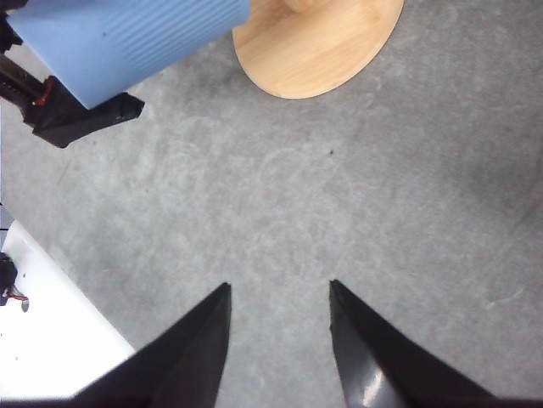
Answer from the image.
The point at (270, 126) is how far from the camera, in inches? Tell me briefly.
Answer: About 12.8 inches.
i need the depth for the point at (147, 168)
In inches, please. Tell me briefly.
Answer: Roughly 15.7 inches.
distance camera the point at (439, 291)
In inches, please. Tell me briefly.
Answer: Estimated at 9.6 inches.
